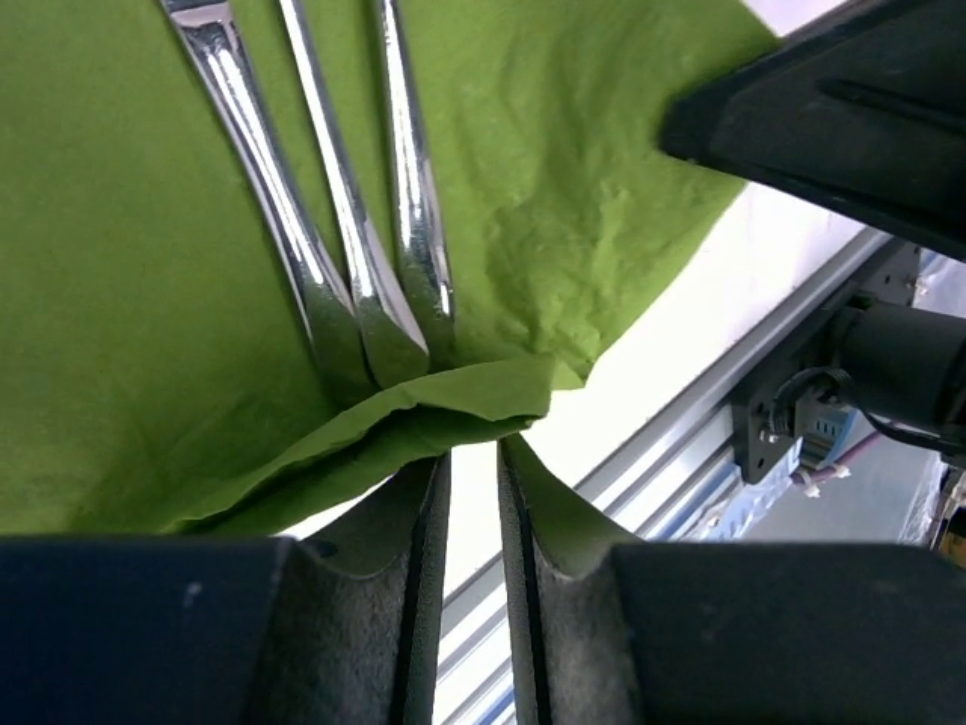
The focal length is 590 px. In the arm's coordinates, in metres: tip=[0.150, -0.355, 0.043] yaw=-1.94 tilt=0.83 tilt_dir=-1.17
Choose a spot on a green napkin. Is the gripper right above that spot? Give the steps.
Green napkin: pixel (166, 407)
Where the gripper would land: (425, 411)
Error right in the picture: about -0.063 m
Error up in the picture: about 0.016 m
Picture right, in the arm's axes = (cos(yaw), sin(yaw)) = (cos(-1.94), sin(-1.94)) = (-0.361, -0.933)
Picture up, in the arm's axes = (-sin(yaw), cos(yaw)) = (0.933, -0.361)
Move = error right * picture right + error up * picture up = -0.063 * (-0.361, -0.933) + 0.016 * (0.933, -0.361) = (0.038, 0.053) m
New position = tip + move = (0.150, -0.355) + (0.038, 0.053) = (0.188, -0.302) m
Distance to move = sqrt(0.038^2 + 0.053^2) = 0.065 m
Lined up (within 0.02 m)? 0.065 >= 0.02, so no
